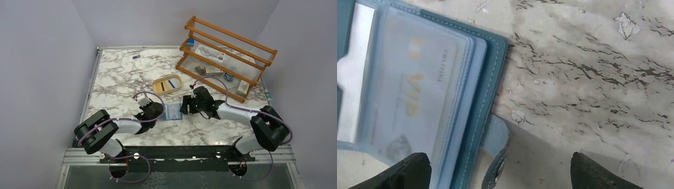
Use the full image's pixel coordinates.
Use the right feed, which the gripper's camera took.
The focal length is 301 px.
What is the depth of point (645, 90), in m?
0.14
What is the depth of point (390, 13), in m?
0.18
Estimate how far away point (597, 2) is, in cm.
13.6
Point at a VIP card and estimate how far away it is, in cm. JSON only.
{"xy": [415, 86], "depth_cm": 18.0}
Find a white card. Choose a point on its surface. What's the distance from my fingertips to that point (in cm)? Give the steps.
Where the fingertips would meet: at (498, 160), depth ≈ 14.9 cm
White card: at (355, 71), depth ≈ 18.9 cm
Forward = object depth − fingertip depth = 18.9 − 14.9 = 4.0 cm
Right of the fingertips ≈ -9.2 cm
Down from the fingertips ≈ -5.0 cm
Straight-line distance = √(forward² + right² + down²) = √(4.0² + (-9.2)² + (-5.0)²) = 11.2 cm
